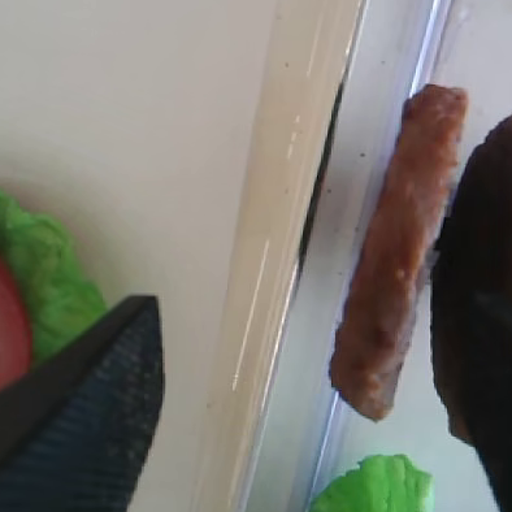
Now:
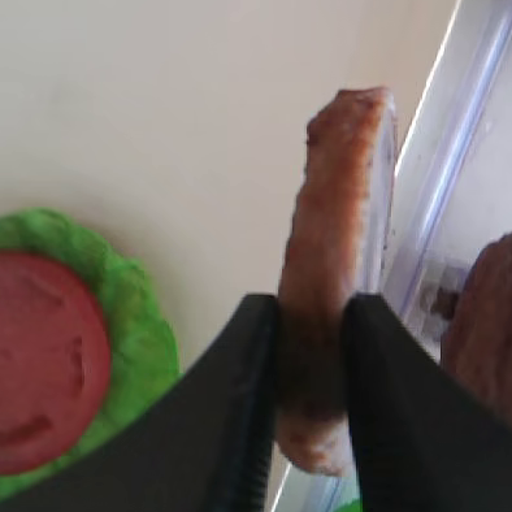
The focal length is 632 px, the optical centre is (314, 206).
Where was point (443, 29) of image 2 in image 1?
out of view
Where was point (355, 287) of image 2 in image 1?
moved
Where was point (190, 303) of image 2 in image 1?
[128, 264]
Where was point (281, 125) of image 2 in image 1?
[209, 37]
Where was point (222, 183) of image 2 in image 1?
[148, 116]
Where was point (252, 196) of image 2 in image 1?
[186, 128]
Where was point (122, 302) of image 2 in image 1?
[37, 265]
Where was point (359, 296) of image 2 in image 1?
on the gripper
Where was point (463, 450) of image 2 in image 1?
on the gripper
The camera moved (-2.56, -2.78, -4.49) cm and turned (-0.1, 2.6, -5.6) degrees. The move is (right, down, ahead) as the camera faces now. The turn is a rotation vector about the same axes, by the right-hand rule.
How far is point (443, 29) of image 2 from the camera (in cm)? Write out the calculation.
Same point in image 1: out of view, so can't triangulate
Estimated depth ≈ 25.4 cm
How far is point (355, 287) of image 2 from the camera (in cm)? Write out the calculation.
Same point in image 1: it moved, so can't triangulate
Estimated depth ≈ 11.1 cm
